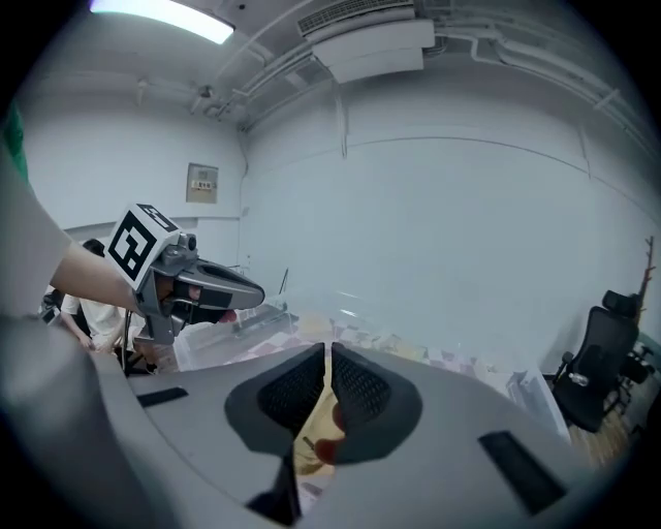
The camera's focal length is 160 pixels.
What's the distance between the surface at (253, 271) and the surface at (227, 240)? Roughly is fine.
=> Close to 64 cm.
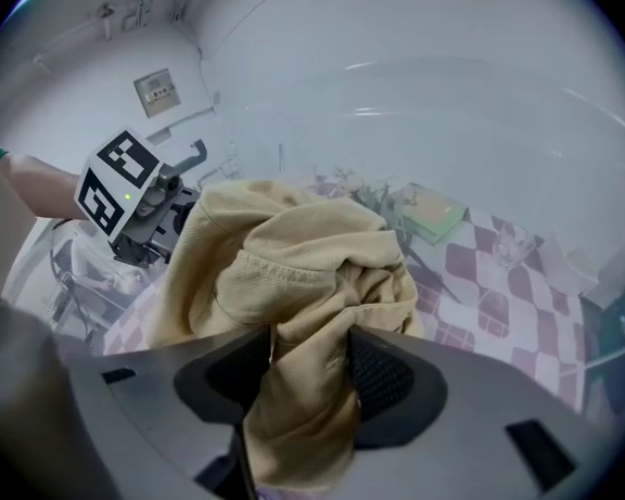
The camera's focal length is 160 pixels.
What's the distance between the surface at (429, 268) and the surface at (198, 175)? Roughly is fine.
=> Close to 264 cm.
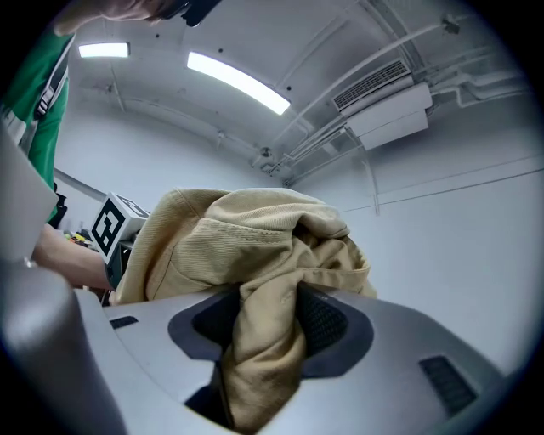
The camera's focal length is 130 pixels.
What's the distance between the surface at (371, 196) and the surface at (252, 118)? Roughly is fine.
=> Close to 203 cm.
